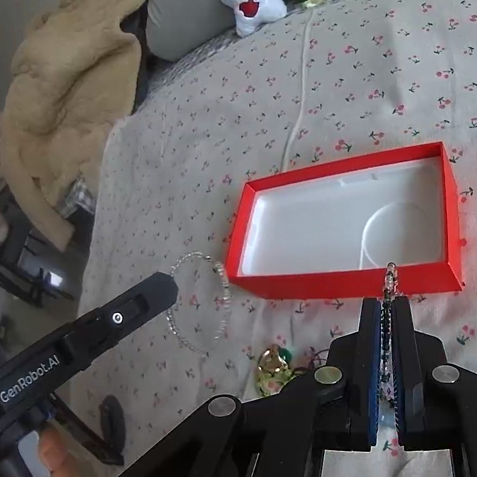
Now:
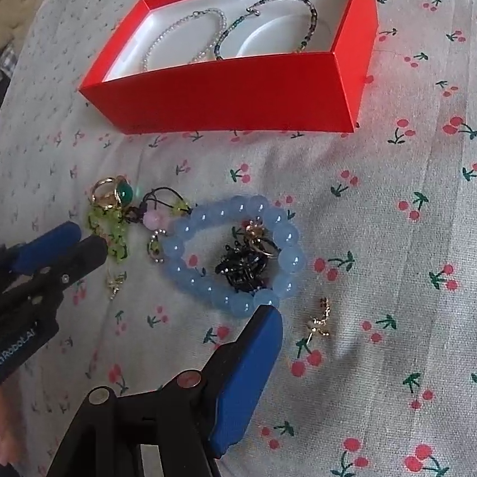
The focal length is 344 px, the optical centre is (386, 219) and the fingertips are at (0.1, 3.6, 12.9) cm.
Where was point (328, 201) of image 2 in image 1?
[456, 348]
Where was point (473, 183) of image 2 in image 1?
out of view
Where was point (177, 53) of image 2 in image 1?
[302, 238]
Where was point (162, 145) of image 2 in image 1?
[308, 312]
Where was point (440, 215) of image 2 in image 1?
out of view
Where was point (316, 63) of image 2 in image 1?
[435, 268]
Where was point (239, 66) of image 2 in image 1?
[377, 273]
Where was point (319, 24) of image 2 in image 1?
[418, 211]
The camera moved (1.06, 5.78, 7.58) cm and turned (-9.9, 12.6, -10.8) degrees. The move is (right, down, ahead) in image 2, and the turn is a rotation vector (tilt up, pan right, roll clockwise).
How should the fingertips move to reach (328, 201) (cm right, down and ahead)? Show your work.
In image 1: (456, 348)
Lens distortion: too large to triangulate
Estimated depth: about 15.4 cm
Right of the camera = (x - centre x) * depth / focal length = (328 - 386) * 15.4 / 344 = -2.6 cm
Down from the camera = (y - centre y) * depth / focal length = (201 - 219) * 15.4 / 344 = -0.8 cm
From the fingertips = (right, down, depth) - fingertips = (-2.6, -0.8, 15.4) - (0.1, 3.6, 12.9) = (-2.7, -4.4, 2.5) cm
Between the fingers? no
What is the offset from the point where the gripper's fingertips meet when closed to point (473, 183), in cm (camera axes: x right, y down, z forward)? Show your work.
In image 1: out of view, so can't triangulate
Estimated depth: about 15.1 cm
Right of the camera = (x - centre x) * depth / focal length = (473 - 386) * 15.1 / 344 = 3.8 cm
Down from the camera = (y - centre y) * depth / focal length = (183 - 219) * 15.1 / 344 = -1.6 cm
From the fingertips = (right, down, depth) - fingertips = (3.8, -1.6, 15.1) - (0.1, 3.6, 12.9) = (3.7, -5.2, 2.2) cm
Between the fingers? no
